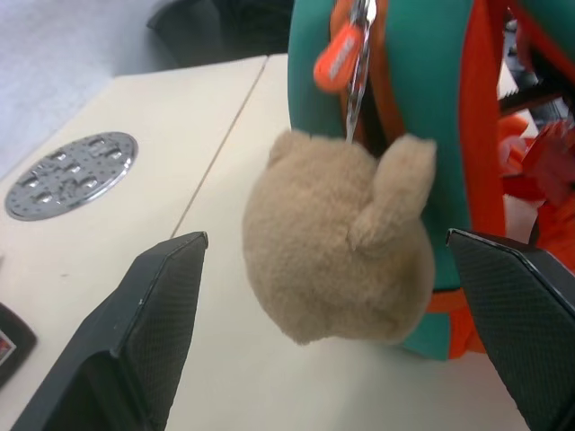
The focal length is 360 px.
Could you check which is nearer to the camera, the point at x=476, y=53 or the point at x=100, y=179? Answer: The point at x=476, y=53
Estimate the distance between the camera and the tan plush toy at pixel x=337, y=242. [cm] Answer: 10.9 cm
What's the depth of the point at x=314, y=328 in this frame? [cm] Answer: 10.8 cm
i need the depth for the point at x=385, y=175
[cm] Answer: 10.4 cm
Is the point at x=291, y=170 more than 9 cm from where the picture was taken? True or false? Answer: True
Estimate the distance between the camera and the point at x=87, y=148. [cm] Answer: 54.0 cm
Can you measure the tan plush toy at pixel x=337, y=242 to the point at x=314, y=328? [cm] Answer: 2.7 cm
